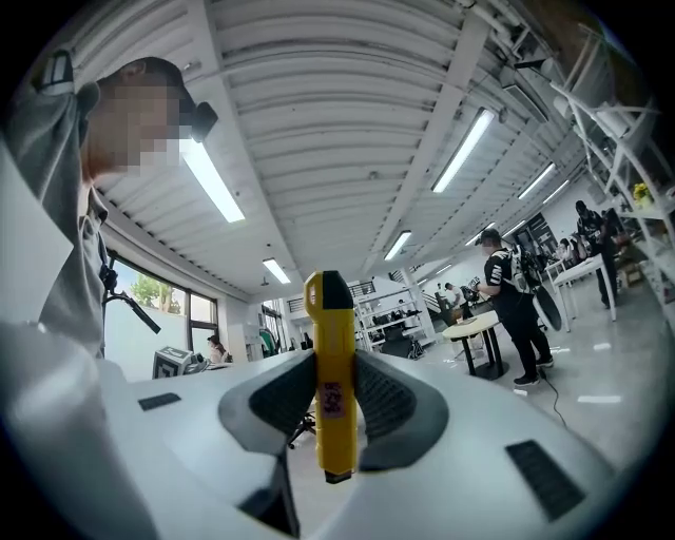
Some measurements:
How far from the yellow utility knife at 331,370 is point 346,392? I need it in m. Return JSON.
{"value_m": 0.02}
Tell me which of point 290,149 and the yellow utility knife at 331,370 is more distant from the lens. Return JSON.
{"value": "point 290,149"}
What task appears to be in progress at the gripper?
The gripper is grasping a yellow and black handheld tool and holding it upright.
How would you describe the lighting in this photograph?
Bright, with daylight and ceiling lights.
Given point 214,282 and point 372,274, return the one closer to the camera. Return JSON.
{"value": "point 214,282"}
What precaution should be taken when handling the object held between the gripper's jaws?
It appears to be a utility knife, so it should be held by its body with any blade kept retracted.
